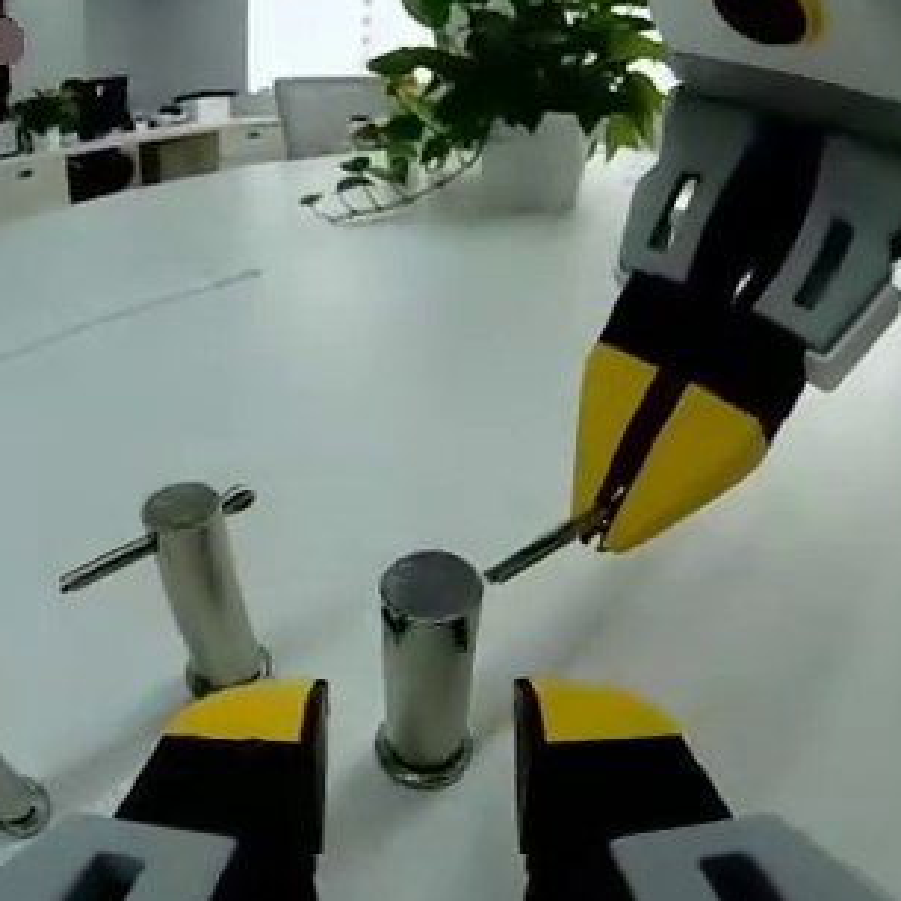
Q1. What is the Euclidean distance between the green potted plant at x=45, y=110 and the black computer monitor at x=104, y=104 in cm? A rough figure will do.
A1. 49 centimetres.

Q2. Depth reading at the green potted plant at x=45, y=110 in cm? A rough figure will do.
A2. 263 centimetres.

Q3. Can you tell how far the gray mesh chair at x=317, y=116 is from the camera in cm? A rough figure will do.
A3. 158 centimetres.

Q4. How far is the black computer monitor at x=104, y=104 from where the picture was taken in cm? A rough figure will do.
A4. 306 centimetres.

